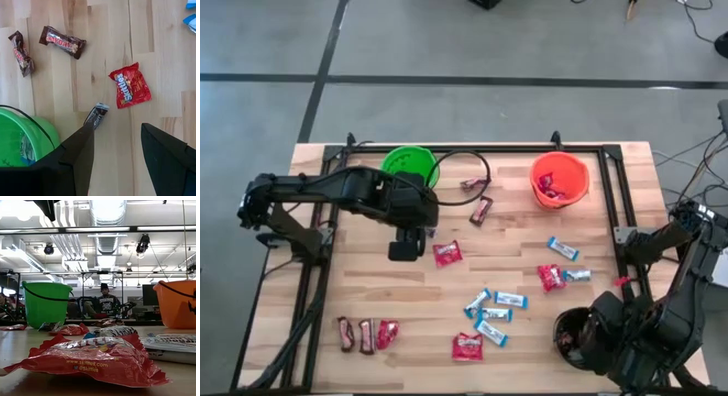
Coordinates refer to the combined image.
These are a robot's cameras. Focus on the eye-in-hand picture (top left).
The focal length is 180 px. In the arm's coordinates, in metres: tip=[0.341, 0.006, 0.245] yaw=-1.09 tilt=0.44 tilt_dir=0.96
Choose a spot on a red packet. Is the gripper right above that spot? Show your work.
Red packet: at (129, 85)
Going straight down, the gripper lands at: (134, 114)
Offset right in the image ≈ -0.008 m
Offset up in the image ≈ 0.055 m
Image right, in the arm's axes = (cos(yaw), sin(yaw)) = (cos(-1.09), sin(-1.09)) = (0.462, -0.887)
Image up, in the arm's axes = (-sin(yaw), cos(yaw)) = (0.887, 0.462)
Move = offset right × image right + offset up × image up = -0.008 × (0.462, -0.887) + 0.055 × (0.887, 0.462) = (0.045, 0.033) m
Goal = tip + move = (0.341, 0.006) + (0.045, 0.033) = (0.386, 0.039) m
Length of the move = √(0.045² + 0.033²) = 0.056 m
Lined up (within 0.02 m)? 0.056 ≥ 0.02, so no
